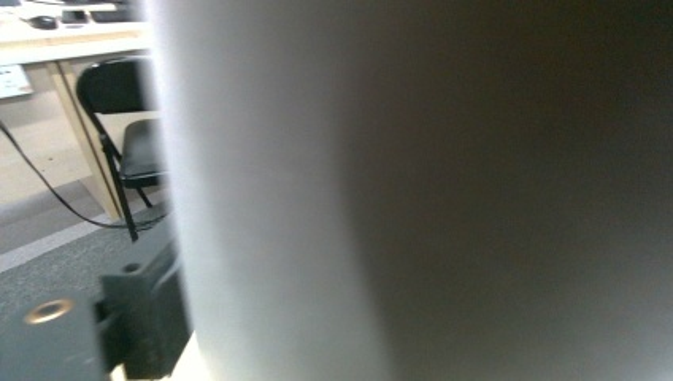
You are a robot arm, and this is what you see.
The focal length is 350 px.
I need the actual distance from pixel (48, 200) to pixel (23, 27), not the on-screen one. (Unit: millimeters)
approximately 717 millimetres
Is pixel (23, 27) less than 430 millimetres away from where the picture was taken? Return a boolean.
false
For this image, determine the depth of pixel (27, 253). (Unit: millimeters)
approximately 1266 millimetres
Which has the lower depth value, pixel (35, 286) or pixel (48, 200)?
pixel (35, 286)
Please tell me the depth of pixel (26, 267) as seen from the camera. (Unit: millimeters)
approximately 1216 millimetres
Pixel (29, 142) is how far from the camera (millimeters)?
approximately 1110 millimetres
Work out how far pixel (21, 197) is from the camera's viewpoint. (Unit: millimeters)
approximately 1164 millimetres
